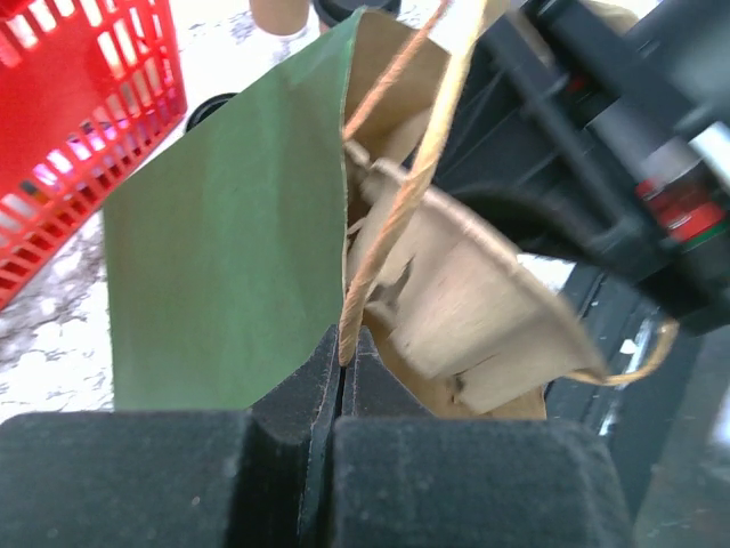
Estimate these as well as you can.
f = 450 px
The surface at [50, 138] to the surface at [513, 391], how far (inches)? 14.0
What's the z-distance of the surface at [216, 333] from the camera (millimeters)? 207
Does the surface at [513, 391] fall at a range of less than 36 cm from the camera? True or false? True.
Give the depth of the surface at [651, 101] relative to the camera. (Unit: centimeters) 10.4
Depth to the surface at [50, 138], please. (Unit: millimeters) 321
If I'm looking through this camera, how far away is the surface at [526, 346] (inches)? 5.6
